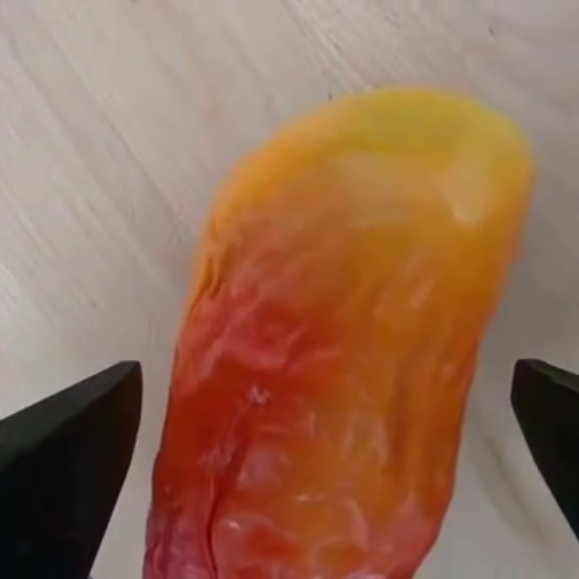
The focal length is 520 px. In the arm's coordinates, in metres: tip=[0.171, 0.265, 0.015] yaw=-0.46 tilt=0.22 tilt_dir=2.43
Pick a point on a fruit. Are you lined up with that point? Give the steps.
Fruit: pixel (346, 338)
Going straight down, the gripper lands at: (326, 381)
Error right in the image ≈ 0.005 m
Error up in the image ≈ 0.021 m
Image right, in the arm's axes = (cos(yaw), sin(yaw)) = (cos(-0.46), sin(-0.46)) = (0.896, -0.444)
Image up, in the arm's axes = (-sin(yaw), cos(yaw)) = (0.444, 0.896)
Move = error right * image right + error up * image up = 0.005 * (0.896, -0.444) + 0.021 * (0.444, 0.896) = (0.014, 0.017) m
Target = tip + move = (0.171, 0.265) + (0.014, 0.017) = (0.185, 0.282) m
Length of the move = sqrt(0.014^2 + 0.017^2) = 0.022 m
Lined up (within 0.02 m)? 0.022 >= 0.02, so no
